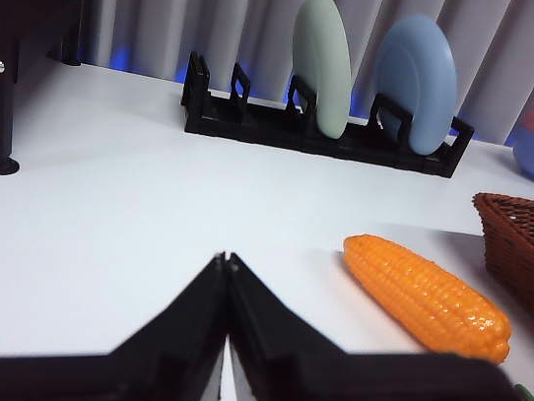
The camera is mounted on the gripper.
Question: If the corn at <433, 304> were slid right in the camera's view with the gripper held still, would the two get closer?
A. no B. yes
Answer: A. no

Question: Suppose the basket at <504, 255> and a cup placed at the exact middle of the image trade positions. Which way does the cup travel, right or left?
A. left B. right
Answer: B. right

